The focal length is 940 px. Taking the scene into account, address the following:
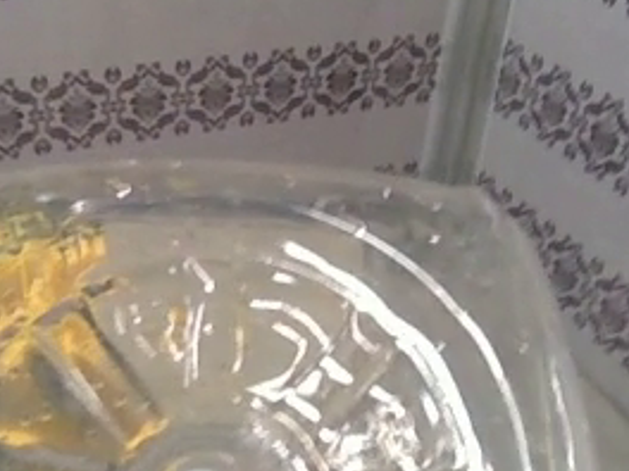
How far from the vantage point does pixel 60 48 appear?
697 mm

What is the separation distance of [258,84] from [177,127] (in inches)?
3.10

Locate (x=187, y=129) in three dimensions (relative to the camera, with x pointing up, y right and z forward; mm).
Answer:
(90, -109, 789)

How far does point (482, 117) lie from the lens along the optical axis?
0.898 meters

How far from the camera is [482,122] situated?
2.957 feet

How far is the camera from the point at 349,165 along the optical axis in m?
0.895

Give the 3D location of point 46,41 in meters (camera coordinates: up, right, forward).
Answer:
(0.148, -0.203, 0.689)

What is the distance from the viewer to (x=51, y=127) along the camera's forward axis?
0.729 m

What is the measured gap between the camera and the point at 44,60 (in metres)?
0.696

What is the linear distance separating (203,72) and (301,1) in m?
0.100

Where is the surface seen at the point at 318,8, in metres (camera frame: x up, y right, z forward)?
(0.191, 0.002, 0.785)

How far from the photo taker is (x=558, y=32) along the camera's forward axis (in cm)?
79.3

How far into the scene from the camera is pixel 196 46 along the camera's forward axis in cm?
75.2

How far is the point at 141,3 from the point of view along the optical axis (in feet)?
2.329

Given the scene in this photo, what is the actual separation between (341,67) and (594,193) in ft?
0.769
